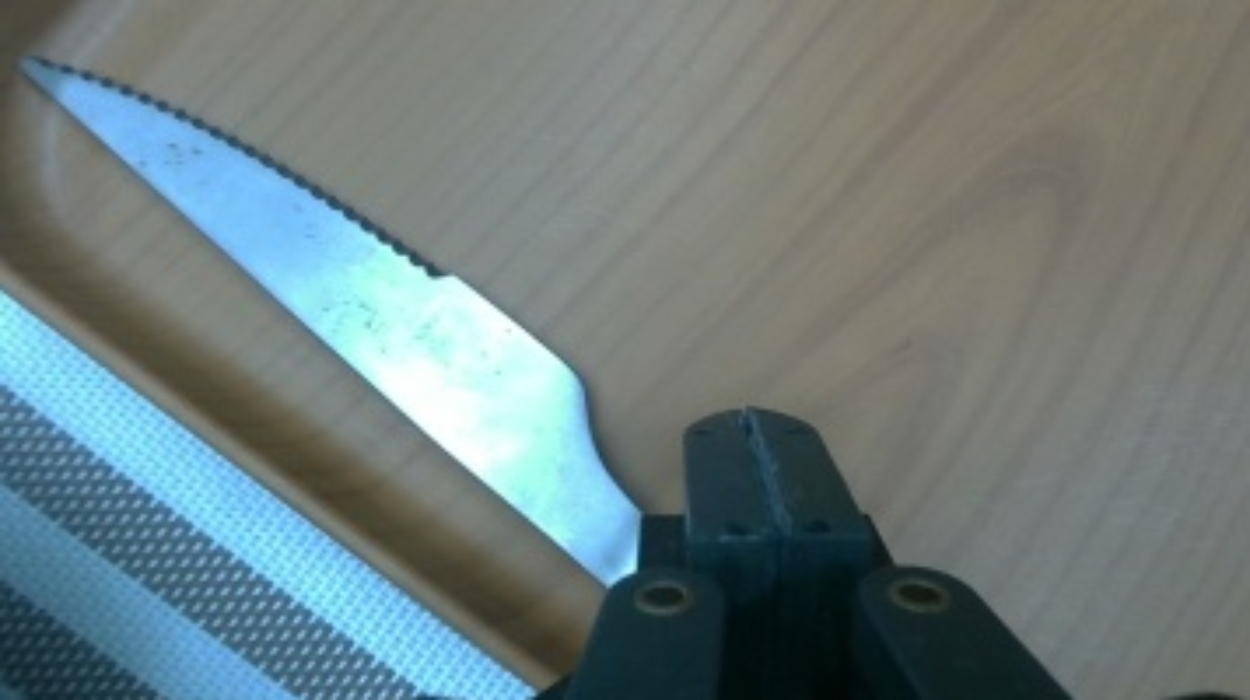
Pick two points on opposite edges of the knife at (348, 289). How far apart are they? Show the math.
Real size ≈ 1.8 cm
Endpoints: (312, 332), (390, 241)
Size in pixels = √((390 − 312)² + (332 − 241)²) = 120 px
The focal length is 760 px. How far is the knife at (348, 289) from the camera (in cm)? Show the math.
Depth = focal length × real size / size in pixels = 760 × 1.8 / 120 = 11.4 cm
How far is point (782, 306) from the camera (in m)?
0.117
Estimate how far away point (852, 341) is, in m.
0.117
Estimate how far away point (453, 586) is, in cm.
10.7
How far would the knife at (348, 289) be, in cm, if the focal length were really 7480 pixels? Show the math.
Depth = focal length × real size / size in pixels = 7480 × 1.8 / 120 = 112.2 cm
